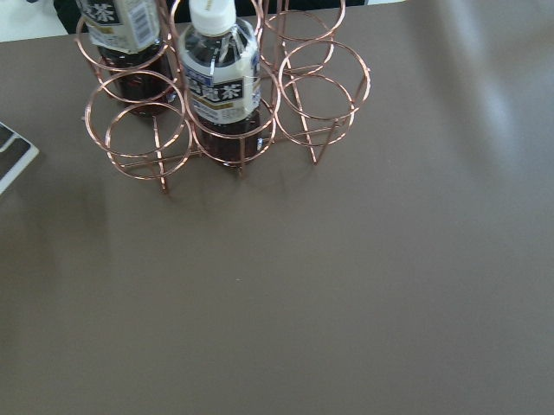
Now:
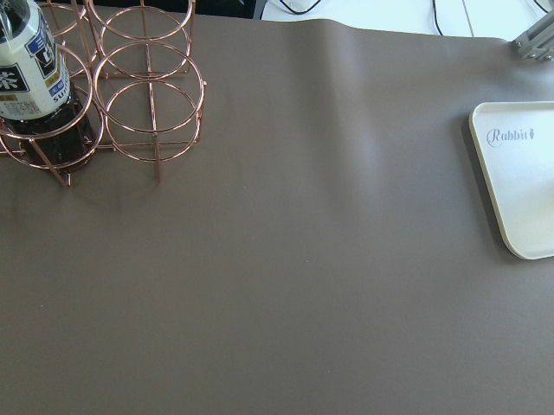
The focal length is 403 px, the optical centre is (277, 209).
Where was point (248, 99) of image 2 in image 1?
[381, 79]
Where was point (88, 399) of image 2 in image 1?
[300, 350]
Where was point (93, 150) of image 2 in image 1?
[269, 143]
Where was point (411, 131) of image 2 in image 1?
[536, 87]
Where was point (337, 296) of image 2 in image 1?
[492, 248]
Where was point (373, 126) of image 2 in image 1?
[499, 87]
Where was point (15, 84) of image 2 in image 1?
[237, 93]
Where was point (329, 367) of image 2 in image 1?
[495, 311]
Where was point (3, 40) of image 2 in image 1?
[237, 58]
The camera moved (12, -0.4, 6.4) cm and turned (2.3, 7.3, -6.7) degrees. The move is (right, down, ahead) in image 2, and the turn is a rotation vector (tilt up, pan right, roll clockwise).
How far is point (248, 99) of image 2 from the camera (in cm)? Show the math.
Match in image 1: (381, 79)
Lens distortion: small
With the camera's turn undone = (381, 79) rotated by (-2.3, -7.3, 6.7) degrees = (340, 109)
Shift in x = 340 - 248 = 92 px
Pixels from centre = 340 - 277 = 63 px
Depth = (focal length * move right - pixels from centre * move ahead) / shift = (403 * 12 - 63 * 6.4) / 92 = (4836 - 403.2) / 92 = 4432.8 / 92 = 48.2 cm
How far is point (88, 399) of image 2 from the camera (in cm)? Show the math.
Match in image 1: (300, 350)
Lens distortion: small
With the camera's turn undone = (300, 350) rotated by (-2.3, -7.3, 6.7) degrees = (231, 368)
Shift in x = 231 - 88 = 143 px
Pixels from centre = 231 - 277 = -46 px
Depth = (focal length * move right - pixels from centre * move ahead) / shift = (403 * 12 - (-46) * 6.4) / 143 = (4836 - (-294.4)) / 143 = 5130.4 / 143 = 35.9 cm
